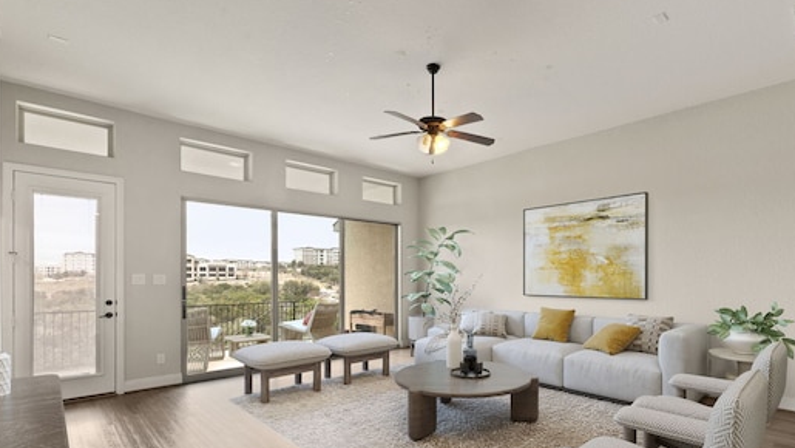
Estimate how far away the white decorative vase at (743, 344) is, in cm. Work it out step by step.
Endpoints: (723, 339), (759, 346)
True span ≈ 31.4 cm
Span in pixels = √((759 − 723)² + (346 − 339)²) = 37 px
Focal length ≈ 420 px
Depth = focal length × true span ÷ span in pixels = 420 × 31.4 ÷ 37 = 356.4 cm
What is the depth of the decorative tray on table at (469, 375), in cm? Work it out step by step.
Endpoints: (450, 374), (490, 374)
True span ≈ 34.7 cm
Span in pixels = 490 − 450 = 40 px
Depth = focal length × true span ÷ span in pixels = 420 × 34.7 ÷ 40 = 364.4 cm
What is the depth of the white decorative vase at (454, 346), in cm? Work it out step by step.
Endpoints: (454, 327), (454, 369)
True span ≈ 37.9 cm
Span in pixels = 369 − 327 = 42 px
Depth = focal length × true span ÷ span in pixels = 420 × 37.9 ÷ 42 = 379.0 cm
